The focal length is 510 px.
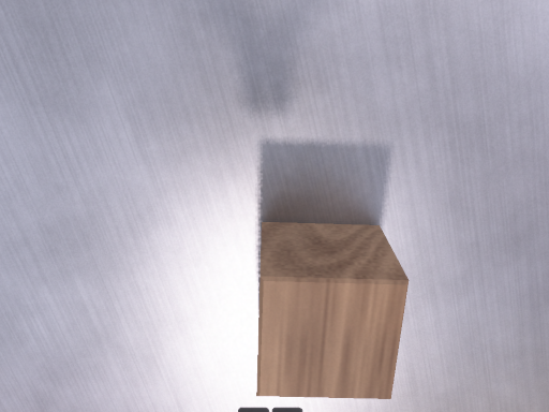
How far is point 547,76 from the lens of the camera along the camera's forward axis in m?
0.22

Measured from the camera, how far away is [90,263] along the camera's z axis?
0.24 metres

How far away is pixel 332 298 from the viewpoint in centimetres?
19.0

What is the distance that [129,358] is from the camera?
265mm

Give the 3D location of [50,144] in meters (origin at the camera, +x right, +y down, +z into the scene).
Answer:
(-0.099, -0.027, 0.224)

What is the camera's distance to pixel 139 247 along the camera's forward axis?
242mm

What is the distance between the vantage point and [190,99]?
0.716 feet

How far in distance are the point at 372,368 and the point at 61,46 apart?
183 mm

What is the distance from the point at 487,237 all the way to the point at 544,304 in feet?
0.17

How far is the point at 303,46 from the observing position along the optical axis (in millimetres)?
211

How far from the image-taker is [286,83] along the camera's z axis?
21.6cm

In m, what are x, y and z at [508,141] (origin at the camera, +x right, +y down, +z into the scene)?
(0.105, -0.029, 0.227)

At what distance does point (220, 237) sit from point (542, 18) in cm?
16.7

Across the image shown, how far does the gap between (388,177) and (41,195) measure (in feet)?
0.52

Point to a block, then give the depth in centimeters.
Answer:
(328, 311), 19.2 centimeters

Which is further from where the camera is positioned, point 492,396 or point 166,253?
point 492,396
